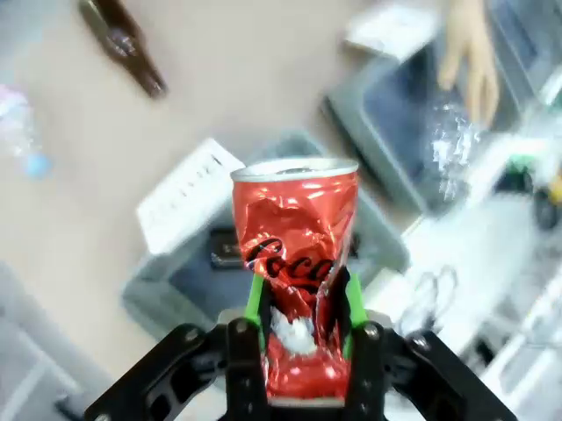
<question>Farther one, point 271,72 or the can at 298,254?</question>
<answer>Point 271,72 lies farther out.</answer>
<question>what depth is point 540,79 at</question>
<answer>Somewhere near 47.0 cm.</answer>
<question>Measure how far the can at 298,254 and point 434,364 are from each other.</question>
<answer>My estimate is 6.5 cm.</answer>
